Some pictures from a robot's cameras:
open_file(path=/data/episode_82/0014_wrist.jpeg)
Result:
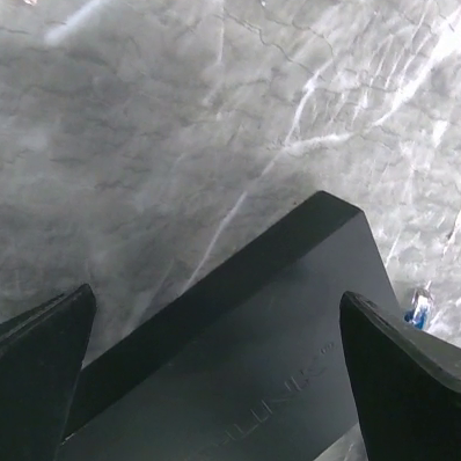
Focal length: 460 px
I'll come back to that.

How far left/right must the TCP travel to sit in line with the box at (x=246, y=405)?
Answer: 0.011 m to the right
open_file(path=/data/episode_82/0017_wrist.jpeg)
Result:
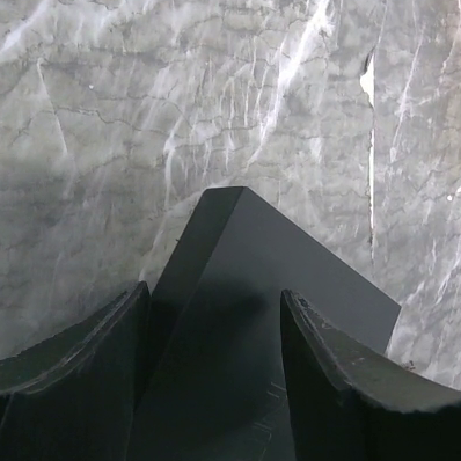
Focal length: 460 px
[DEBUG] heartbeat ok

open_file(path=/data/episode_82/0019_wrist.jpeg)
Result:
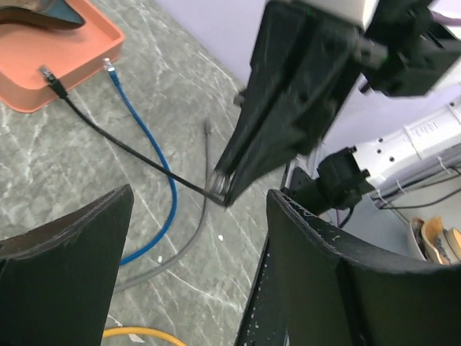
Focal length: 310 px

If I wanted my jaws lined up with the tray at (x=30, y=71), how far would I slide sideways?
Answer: 0.228 m to the left
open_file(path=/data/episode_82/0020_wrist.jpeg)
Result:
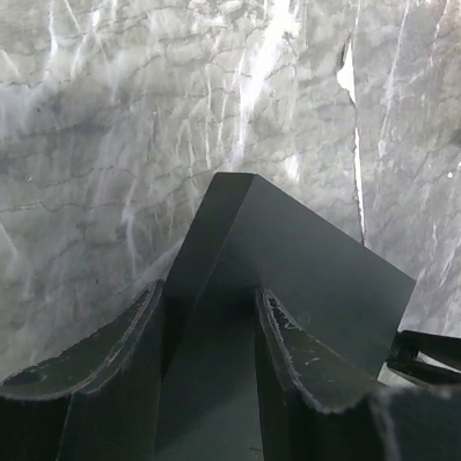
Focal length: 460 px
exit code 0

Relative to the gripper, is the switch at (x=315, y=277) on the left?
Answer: no
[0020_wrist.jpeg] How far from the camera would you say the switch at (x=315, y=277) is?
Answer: about 0.160 m
